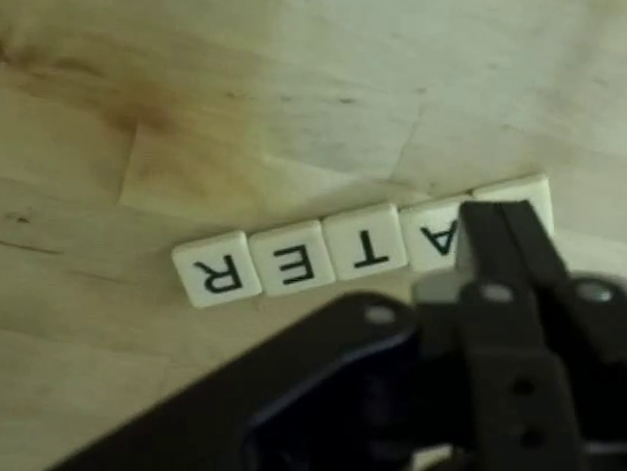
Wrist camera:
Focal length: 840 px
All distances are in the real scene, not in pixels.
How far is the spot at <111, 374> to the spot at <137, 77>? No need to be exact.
Roughly 0.09 m.
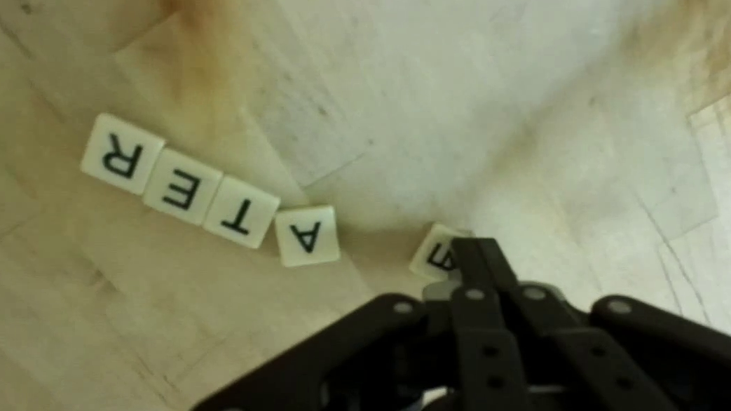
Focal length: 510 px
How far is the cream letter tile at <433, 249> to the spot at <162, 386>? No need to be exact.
Roughly 0.11 m.
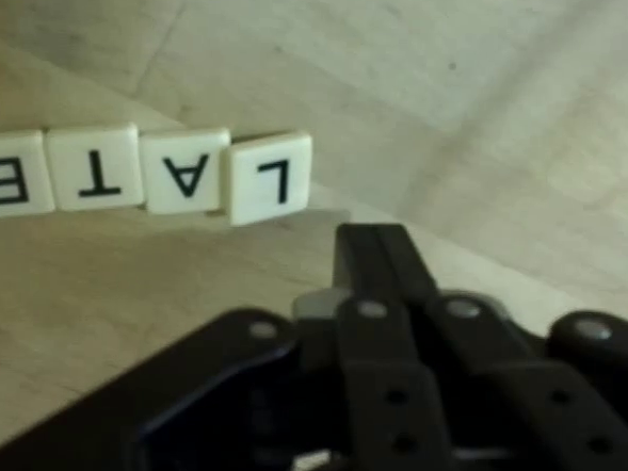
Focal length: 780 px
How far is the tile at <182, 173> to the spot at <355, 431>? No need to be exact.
Roughly 0.09 m.
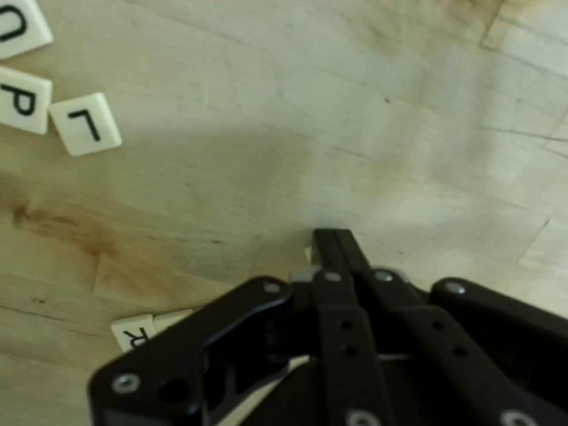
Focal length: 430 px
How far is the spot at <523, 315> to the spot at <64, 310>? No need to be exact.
Roughly 0.17 m.
